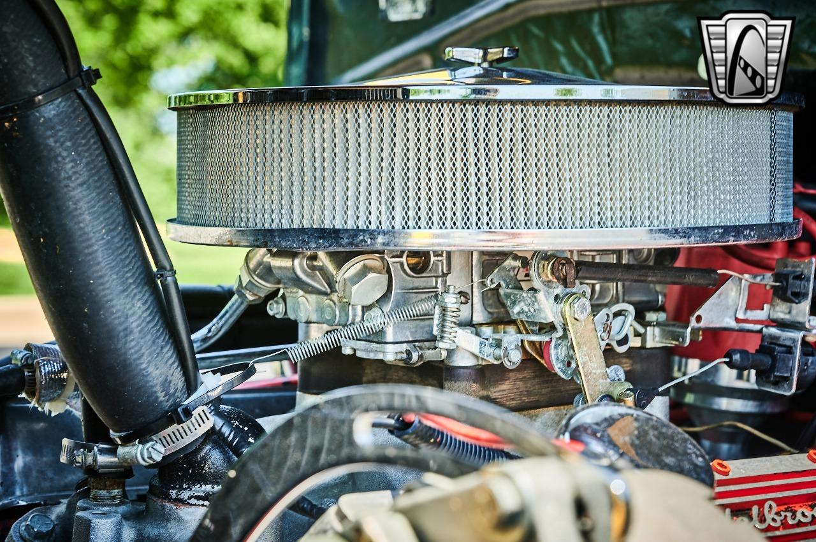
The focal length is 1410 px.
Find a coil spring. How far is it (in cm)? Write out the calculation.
Position in the image: (361, 328)
Edge pixels: (290, 355), (438, 297)
Apparent span = sqrt((438 - 290)^2 + (355 - 297)^2) = 159 px
Real span ≈ 9.6 cm
Depth = focal length * real span / apparent span = 1410 * 9.6 / 159 = 85.1 cm
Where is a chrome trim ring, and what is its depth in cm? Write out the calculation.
Position in the image: (461, 93)
Edge pixels: (167, 104), (799, 99)
Apparent span = sqrt((799 - 167)^2 + (104 - 99)^2) = 632 px
Real span ≈ 34.5 cm
Depth = focal length * real span / apparent span = 1410 * 34.5 / 632 = 77.0 cm
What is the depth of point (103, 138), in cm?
78.5
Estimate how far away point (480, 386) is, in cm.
87.5
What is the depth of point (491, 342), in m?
0.845
